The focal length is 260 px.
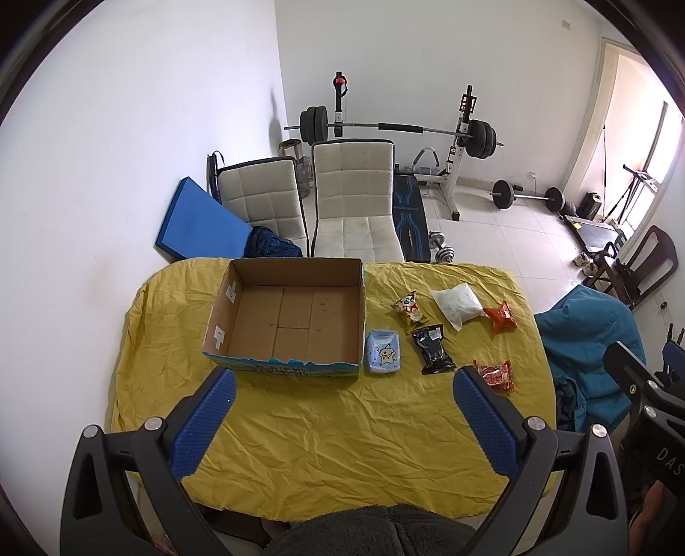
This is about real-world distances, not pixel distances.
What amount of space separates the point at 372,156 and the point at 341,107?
861 millimetres

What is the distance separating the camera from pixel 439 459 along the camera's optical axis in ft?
1.46

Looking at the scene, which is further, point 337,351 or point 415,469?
point 337,351

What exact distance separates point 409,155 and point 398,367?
2.10 metres

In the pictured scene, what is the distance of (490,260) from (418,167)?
107.6 centimetres

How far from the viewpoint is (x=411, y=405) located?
1.697 feet

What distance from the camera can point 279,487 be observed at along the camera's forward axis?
0.41m

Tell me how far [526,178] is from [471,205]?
0.87 meters

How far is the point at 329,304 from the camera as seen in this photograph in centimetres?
65.9

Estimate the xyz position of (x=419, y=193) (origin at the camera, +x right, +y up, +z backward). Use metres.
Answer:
(0.574, 0.751, -1.878)

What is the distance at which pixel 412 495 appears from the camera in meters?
0.40

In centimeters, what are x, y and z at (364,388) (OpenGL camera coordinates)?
(4.2, -21.3, -54.4)

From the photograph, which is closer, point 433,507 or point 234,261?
point 433,507

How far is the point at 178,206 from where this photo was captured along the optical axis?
74.6 cm

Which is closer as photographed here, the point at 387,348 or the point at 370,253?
the point at 387,348

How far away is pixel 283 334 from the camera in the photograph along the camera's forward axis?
0.62m

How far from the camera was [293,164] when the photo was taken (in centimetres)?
100.4

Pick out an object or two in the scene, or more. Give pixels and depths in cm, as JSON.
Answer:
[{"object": "orange-red bag", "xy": [501, 317], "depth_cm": 57.9}, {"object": "blue mat", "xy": [201, 218], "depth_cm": 86.3}, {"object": "black packet", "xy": [433, 349], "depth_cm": 58.5}, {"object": "light blue tissue pack", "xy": [384, 353], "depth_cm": 57.3}, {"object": "white pouch", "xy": [456, 305], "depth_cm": 61.4}, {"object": "red packet", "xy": [495, 374], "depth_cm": 51.6}]
